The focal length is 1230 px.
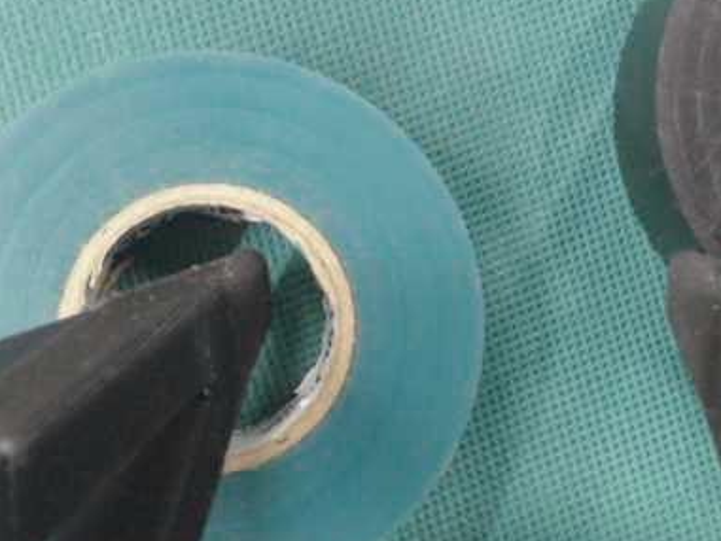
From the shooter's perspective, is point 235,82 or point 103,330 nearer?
point 103,330

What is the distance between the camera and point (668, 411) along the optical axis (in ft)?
0.602

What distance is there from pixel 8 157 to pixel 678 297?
8.5 centimetres

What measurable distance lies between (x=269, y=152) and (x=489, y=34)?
0.140ft

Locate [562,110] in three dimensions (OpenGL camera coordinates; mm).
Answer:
(30, 24, -183)

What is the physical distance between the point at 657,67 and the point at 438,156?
0.114 ft

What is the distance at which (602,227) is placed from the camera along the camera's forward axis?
0.601 feet

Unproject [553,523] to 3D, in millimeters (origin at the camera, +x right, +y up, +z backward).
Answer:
(29, -37, -182)

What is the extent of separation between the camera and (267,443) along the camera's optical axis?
15.9cm

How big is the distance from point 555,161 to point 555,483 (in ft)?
0.157

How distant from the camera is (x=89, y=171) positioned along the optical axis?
15.7 centimetres

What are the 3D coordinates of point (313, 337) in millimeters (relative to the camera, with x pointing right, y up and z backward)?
(-7, -10, -178)

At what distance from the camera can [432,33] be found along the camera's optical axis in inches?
7.12

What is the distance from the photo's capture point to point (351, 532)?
16.0 centimetres

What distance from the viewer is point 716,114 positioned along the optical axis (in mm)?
165

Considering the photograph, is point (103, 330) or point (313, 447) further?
point (313, 447)

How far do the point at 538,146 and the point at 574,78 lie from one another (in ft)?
0.039

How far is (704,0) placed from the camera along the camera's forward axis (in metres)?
0.165

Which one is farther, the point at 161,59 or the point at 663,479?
the point at 663,479

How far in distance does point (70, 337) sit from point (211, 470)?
0.100 ft

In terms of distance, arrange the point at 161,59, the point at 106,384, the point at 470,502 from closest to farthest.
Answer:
the point at 106,384 < the point at 161,59 < the point at 470,502

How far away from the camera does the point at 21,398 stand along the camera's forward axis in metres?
0.101

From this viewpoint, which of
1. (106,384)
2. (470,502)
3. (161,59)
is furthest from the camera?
(470,502)
